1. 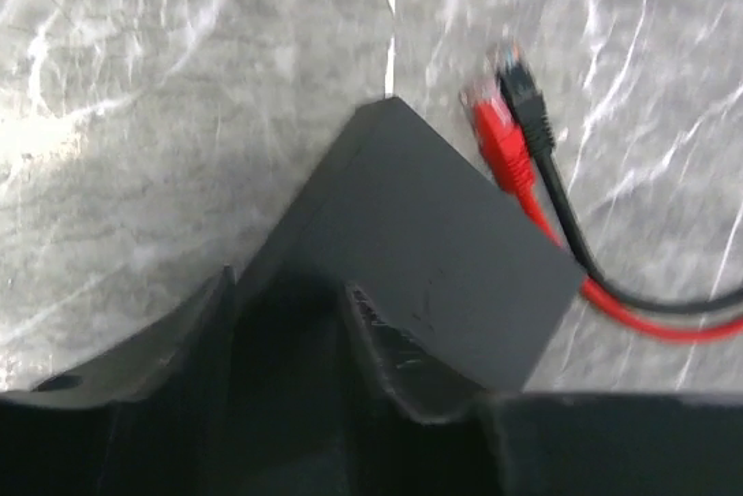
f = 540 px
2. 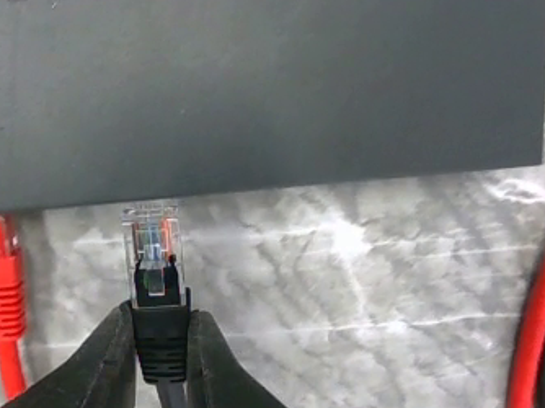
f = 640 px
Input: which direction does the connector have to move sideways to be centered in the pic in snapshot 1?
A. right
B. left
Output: B
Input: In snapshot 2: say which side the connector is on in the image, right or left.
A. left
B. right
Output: A
